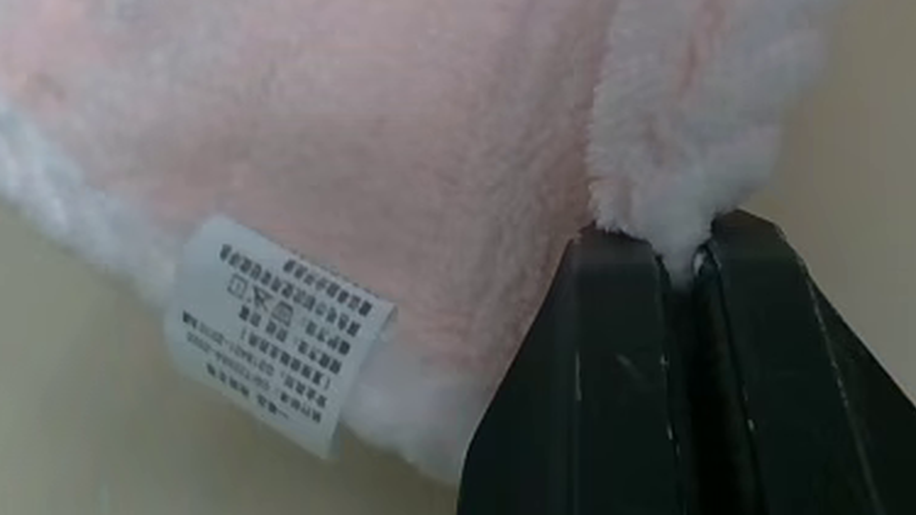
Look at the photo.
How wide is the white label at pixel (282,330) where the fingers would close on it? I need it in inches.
Best guess: 0.7 inches.
